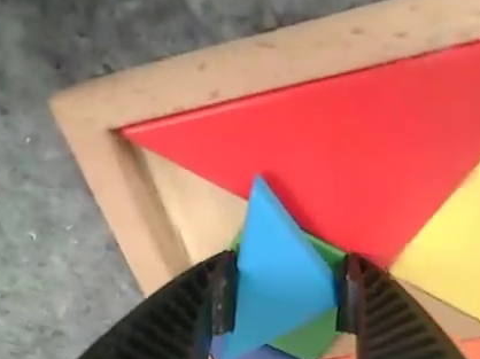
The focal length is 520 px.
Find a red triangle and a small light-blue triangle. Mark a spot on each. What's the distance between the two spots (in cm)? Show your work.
Red triangle: pixel (364, 150), depth ≈ 11.1 cm
Small light-blue triangle: pixel (285, 290), depth ≈ 11.8 cm
Offset in the image plane ≈ 3.6 cm
Depth offset = 11.8 − 11.1 = 0.7 cm
Distance = √(offset in the image plane² + depth offset²) = √(3.6² + 0.7²) = 3.7 cm
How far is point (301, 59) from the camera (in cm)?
10.4
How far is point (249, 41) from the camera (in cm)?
10.4
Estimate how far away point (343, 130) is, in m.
0.110
